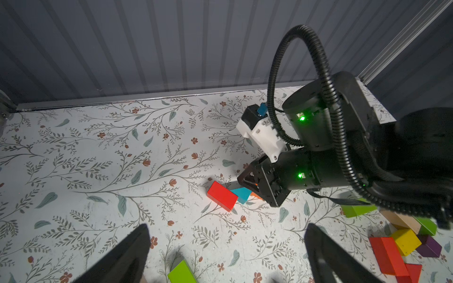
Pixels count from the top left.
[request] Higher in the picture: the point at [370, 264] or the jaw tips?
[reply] the jaw tips
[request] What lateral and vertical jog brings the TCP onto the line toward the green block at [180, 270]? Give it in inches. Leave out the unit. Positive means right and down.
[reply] -2.9, +7.7
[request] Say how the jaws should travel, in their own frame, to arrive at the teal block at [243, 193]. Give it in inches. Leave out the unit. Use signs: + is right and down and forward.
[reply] +1.4, +5.8, +7.2
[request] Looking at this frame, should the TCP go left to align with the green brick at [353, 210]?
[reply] no
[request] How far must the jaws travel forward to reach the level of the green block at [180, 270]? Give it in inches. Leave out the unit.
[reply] 2.9
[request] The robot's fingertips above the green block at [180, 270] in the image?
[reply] yes
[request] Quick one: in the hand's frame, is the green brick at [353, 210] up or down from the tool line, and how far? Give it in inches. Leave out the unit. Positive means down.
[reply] +7.8
